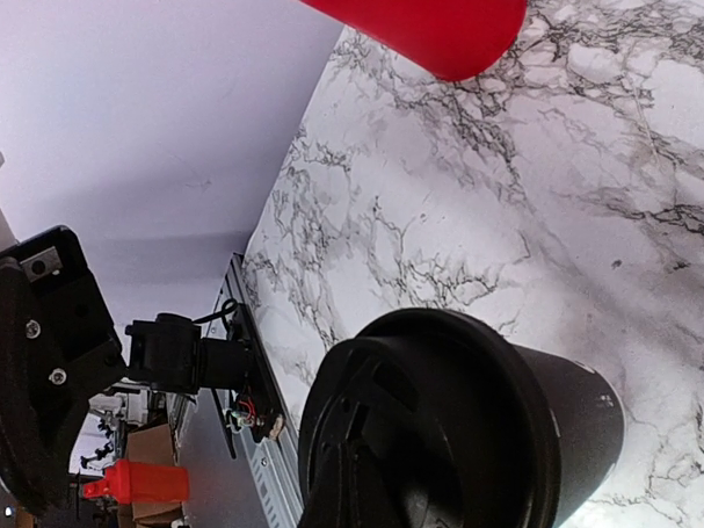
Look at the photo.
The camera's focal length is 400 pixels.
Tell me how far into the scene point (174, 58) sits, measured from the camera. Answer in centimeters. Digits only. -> 44.9
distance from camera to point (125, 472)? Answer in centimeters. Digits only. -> 60.9
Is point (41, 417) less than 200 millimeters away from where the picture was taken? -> Yes
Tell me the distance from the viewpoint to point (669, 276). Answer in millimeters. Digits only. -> 135
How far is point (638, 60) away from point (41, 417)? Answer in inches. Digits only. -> 12.1
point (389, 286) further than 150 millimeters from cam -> Yes
